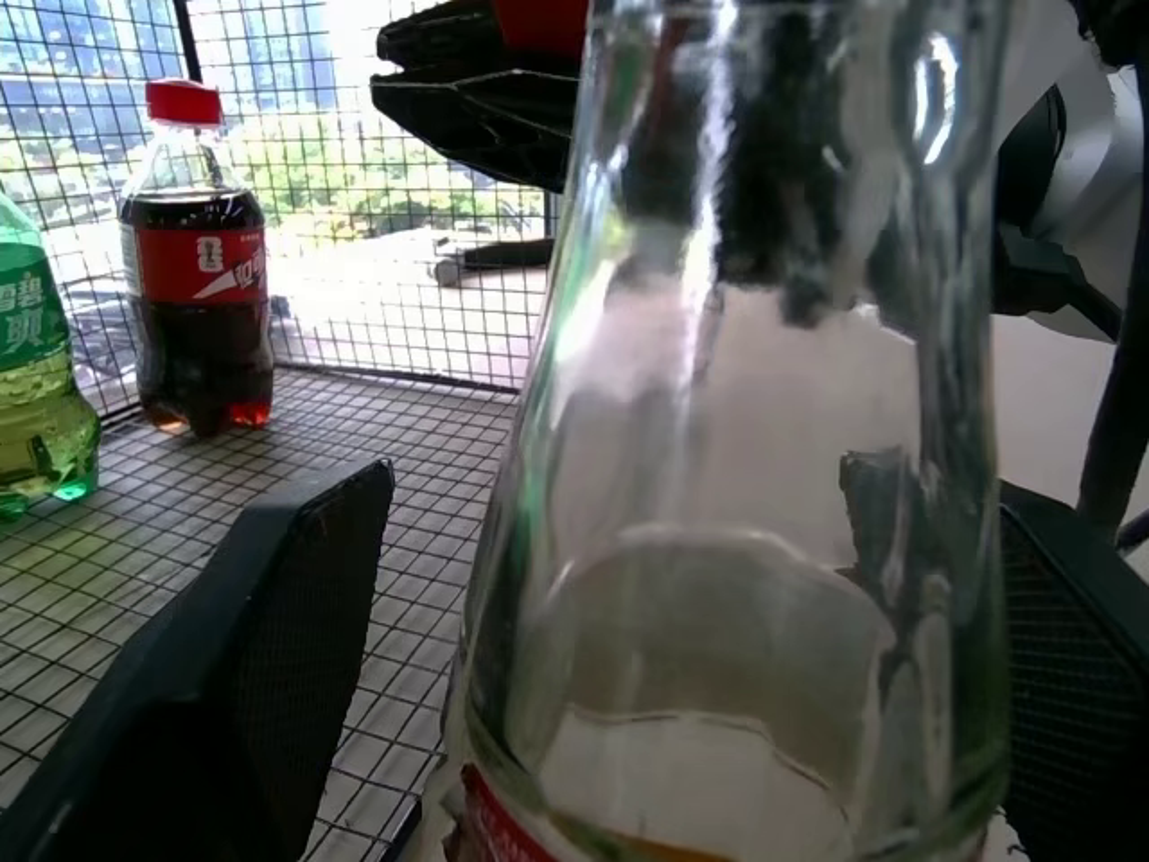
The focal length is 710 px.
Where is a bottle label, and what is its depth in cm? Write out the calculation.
Position in the image: (201, 268)
Opposite edges: (192, 303), (194, 231)
Size in the image = sqrt((194 - 192)^2 + (303 - 231)^2) = 72 px
True size: about 3.3 cm
Distance from the camera = focal length * true size / size in the image = 710 * 3.3 / 72 = 32.5 cm
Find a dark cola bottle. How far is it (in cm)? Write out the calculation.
Position in the image: (189, 214)
Opposite edges: (183, 82), (205, 435)
Size in the image = sqrt((205 - 183)^2 + (435 - 82)^2) = 354 px
True size: about 16.4 cm
Distance from the camera = focal length * true size / size in the image = 710 * 16.4 / 354 = 32.9 cm
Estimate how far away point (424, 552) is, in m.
0.270
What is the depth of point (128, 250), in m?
0.318
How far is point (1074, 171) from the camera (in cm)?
14.3
